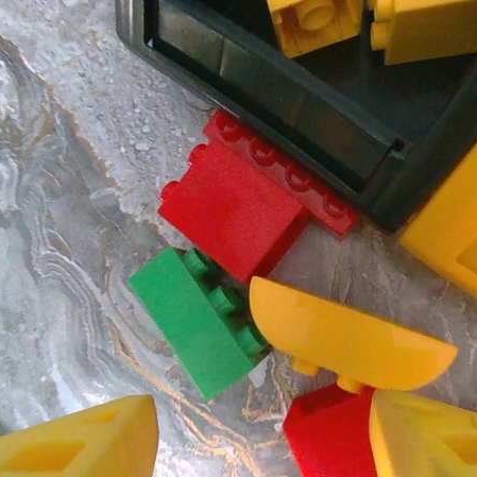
Operator: Which of the red lego located at x=313, y=193 or the long green brick located at x=200, y=316 does not have the other one to its right, from the camera's view?
Robot: The red lego.
Operator: Spin the picture a full turn in its own plane. Which side of the long green brick located at x=200, y=316 is the red lego located at x=313, y=193 on then, right or left?
Robot: Right.
